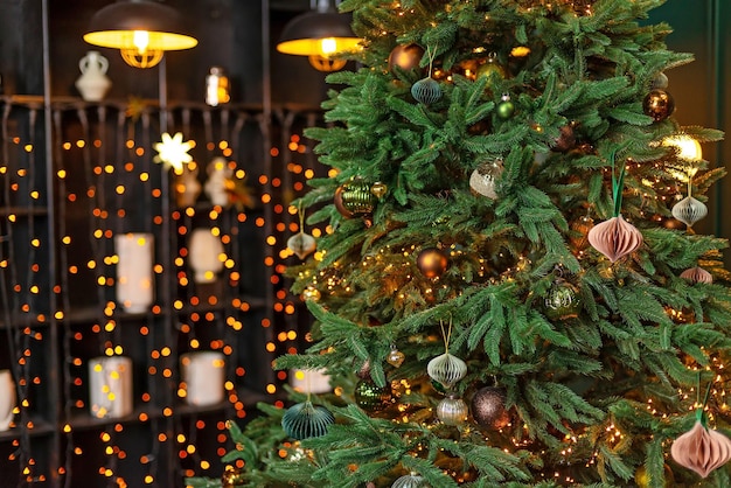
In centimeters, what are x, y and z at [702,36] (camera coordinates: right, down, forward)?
(93, -57, 243)

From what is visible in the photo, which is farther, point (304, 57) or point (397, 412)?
point (304, 57)

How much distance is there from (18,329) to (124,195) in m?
0.67

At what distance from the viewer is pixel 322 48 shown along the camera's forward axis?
2967mm

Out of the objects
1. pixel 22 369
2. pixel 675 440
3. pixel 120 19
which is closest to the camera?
pixel 675 440

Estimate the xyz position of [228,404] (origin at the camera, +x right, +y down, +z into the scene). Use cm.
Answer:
(-55, 64, 351)

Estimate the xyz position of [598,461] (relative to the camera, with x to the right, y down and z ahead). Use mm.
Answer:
(444, 415, 1675)

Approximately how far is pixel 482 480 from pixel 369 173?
2.13ft

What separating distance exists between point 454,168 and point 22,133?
2.03 meters

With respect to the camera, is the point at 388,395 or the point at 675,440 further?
the point at 388,395

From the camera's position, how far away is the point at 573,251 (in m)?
1.79

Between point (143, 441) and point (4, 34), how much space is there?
1.66m

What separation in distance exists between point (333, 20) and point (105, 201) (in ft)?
4.09

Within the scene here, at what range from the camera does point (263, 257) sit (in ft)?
11.9

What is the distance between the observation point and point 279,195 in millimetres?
3711

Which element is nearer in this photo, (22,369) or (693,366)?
(693,366)

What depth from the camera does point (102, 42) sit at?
9.28 ft

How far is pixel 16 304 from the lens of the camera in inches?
127

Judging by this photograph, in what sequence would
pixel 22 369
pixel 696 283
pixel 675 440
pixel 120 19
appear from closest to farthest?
pixel 675 440
pixel 696 283
pixel 120 19
pixel 22 369

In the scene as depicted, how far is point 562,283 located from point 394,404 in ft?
1.60

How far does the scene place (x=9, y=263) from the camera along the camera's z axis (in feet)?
10.7

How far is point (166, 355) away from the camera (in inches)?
136

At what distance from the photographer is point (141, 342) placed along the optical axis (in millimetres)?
3570
